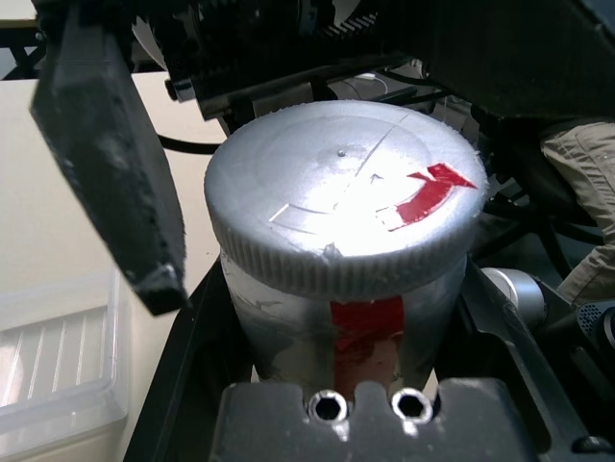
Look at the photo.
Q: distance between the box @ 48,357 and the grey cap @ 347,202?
0.249 m

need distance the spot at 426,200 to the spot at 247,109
0.077 m

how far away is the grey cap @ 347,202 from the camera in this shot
0.074 m

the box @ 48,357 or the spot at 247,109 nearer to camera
the spot at 247,109

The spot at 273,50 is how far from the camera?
0.118 m

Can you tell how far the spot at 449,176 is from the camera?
0.077 m

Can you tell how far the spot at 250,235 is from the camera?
0.069 m

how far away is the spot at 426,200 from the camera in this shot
0.073 m

